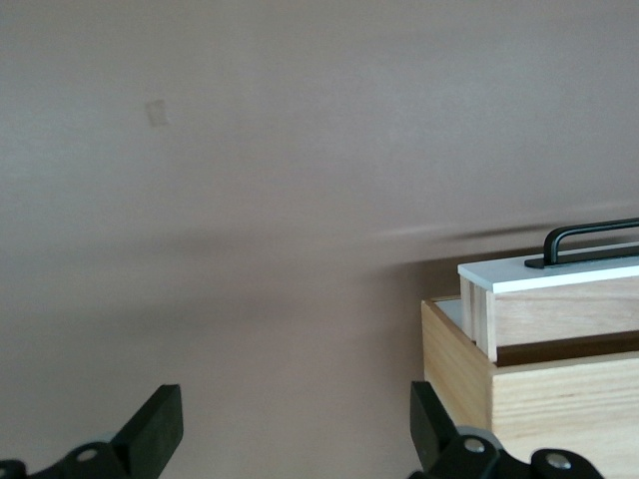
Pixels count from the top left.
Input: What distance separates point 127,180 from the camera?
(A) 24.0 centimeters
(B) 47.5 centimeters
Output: B
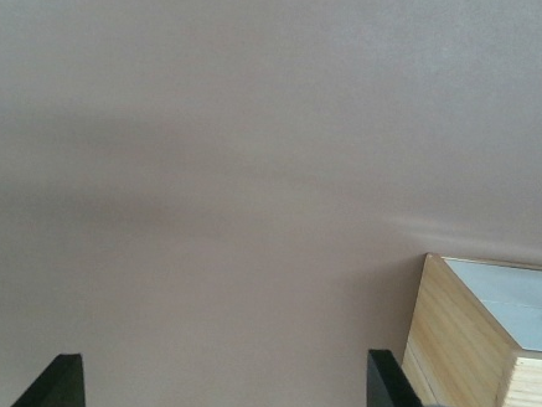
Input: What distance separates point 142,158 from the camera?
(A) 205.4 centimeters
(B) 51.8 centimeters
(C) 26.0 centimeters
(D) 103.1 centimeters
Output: B
